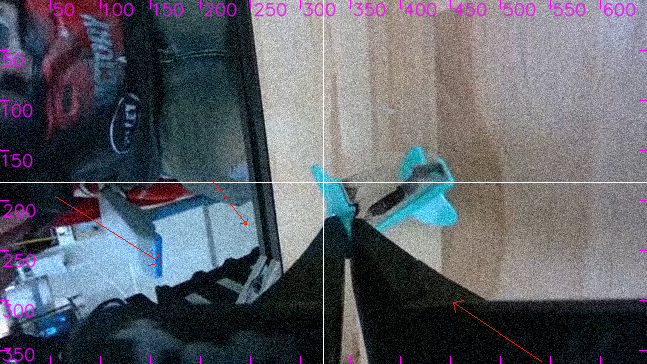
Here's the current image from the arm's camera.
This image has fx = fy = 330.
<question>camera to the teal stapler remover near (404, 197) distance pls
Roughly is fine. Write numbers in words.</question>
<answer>Five inches</answer>
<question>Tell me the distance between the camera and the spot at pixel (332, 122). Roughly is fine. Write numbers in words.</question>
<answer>Six inches</answer>
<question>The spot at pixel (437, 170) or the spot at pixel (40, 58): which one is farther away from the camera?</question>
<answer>The spot at pixel (40, 58)</answer>
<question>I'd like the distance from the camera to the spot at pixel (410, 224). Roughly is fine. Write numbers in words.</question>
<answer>Six inches</answer>
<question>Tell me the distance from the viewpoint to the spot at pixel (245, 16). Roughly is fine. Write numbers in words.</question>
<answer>Seven inches</answer>
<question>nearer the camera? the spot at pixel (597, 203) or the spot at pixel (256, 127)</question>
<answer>The spot at pixel (597, 203)</answer>
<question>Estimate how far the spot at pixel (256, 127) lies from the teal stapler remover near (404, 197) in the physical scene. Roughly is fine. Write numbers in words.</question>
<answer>Four inches</answer>
